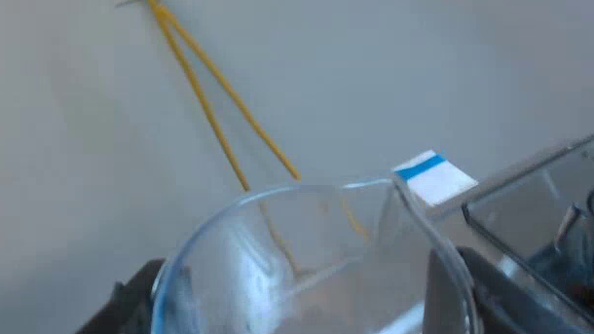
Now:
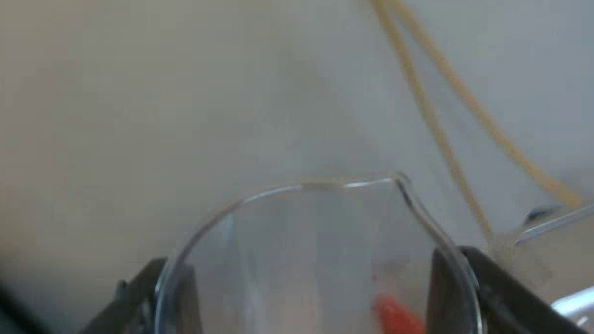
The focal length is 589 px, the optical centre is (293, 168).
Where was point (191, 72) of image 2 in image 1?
out of view
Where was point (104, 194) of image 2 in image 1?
out of view
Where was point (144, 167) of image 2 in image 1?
out of view
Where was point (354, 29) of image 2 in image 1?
[153, 66]
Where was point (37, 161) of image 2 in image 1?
out of view
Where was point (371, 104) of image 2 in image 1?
[177, 144]
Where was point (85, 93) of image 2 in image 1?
out of view
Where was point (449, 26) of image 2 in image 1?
[253, 66]
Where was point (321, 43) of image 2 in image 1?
[117, 79]
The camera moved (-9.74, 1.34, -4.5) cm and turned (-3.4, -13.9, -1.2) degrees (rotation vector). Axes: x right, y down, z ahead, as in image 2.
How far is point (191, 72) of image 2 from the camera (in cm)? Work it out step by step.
Match in image 1: out of view, so can't triangulate
Depth by eye ≈ 106.2 cm
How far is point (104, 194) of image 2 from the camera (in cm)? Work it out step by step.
Match in image 1: out of view, so can't triangulate
Depth by eye ≈ 116.0 cm
